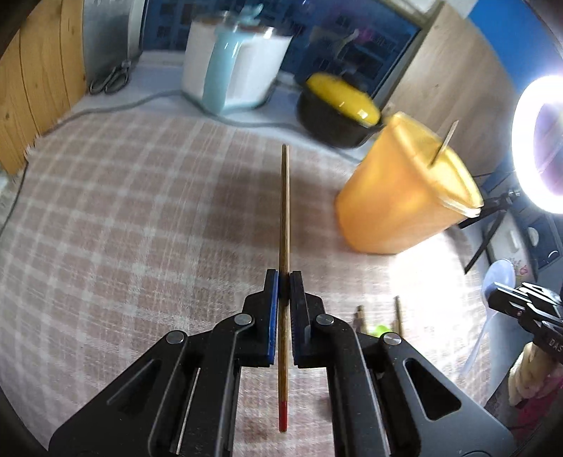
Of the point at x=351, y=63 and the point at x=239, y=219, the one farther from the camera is the point at x=351, y=63.
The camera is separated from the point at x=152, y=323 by 6 inches.
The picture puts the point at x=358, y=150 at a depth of 15 inches.
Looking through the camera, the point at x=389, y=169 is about 7 inches away.
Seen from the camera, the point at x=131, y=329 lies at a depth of 5 inches.
